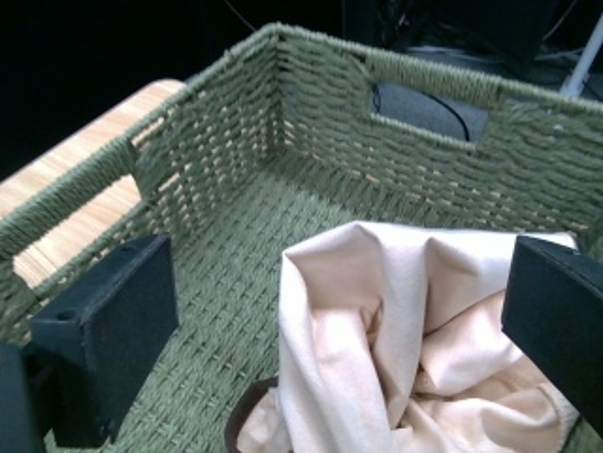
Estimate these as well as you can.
Q1. Distance of point (221, 195) relative to the green woven basket at (215, 142)?
A1. approx. 51 millimetres

Q2. Distance of point (23, 153) relative to point (110, 44)?
A2. approx. 340 millimetres

Q3. Distance of point (598, 89) relative to point (211, 102)?
A3. approx. 1678 millimetres

Q4. Distance of point (362, 125) relative to point (17, 195)?
A4. approx. 314 millimetres

